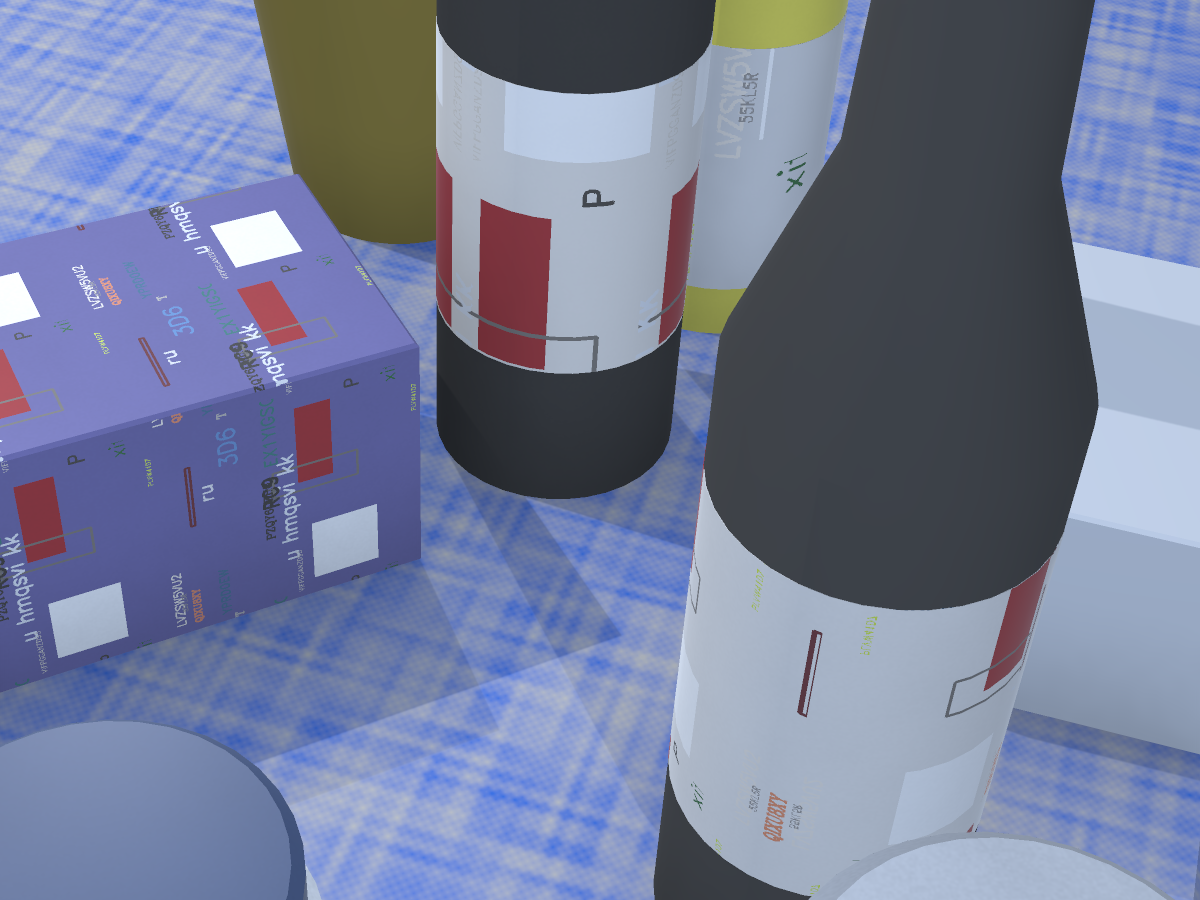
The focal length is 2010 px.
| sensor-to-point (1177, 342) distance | 45.2cm |
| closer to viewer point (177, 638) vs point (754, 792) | point (754, 792) |
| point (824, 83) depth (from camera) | 50.3cm |
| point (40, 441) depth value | 40.0cm |
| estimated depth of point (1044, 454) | 29.7cm |
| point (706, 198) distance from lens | 51.4cm |
